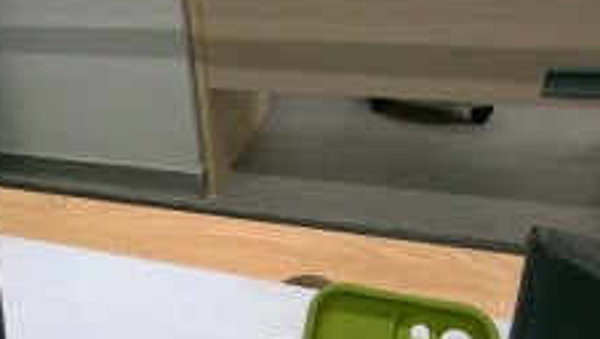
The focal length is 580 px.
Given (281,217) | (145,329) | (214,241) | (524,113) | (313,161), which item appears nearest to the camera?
(145,329)

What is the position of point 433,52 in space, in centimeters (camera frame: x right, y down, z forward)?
(28.4, -25.5, 136.3)

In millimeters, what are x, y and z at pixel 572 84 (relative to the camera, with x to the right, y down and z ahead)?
(555, -173, 1328)

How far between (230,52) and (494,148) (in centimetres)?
90.8

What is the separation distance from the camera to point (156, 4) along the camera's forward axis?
1413 millimetres

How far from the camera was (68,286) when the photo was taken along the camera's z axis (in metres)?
0.393

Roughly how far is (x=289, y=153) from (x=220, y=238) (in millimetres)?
1421

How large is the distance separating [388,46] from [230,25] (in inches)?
14.85

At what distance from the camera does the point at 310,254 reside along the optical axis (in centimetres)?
45.9

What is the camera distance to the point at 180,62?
1.476 m

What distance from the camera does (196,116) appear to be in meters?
1.556

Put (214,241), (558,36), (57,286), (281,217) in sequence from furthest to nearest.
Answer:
(281,217)
(558,36)
(214,241)
(57,286)

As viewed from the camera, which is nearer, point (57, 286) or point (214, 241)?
point (57, 286)

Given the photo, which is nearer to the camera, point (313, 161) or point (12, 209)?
point (12, 209)

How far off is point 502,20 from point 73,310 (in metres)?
1.152

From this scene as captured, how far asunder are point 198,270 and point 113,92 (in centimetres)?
126.7

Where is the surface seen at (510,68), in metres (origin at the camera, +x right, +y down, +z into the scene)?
(0.439, -0.212, 1.343)

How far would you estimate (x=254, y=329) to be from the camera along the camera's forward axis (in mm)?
361

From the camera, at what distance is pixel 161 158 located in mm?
1639

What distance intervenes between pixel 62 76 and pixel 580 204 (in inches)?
56.23

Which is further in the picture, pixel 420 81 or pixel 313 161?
pixel 313 161

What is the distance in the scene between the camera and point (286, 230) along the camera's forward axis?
19.21 inches

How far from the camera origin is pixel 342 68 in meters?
1.432
